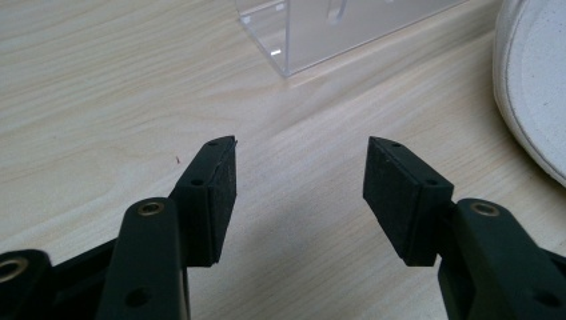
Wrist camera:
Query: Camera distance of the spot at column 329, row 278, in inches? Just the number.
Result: 4.7
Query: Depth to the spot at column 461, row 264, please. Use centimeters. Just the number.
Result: 6.8
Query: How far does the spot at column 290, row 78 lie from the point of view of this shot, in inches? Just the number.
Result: 6.8
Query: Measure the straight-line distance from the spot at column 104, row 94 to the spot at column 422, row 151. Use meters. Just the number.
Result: 0.178
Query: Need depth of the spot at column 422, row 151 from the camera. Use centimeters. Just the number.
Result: 15.0
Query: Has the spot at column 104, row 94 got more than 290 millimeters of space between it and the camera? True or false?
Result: False.
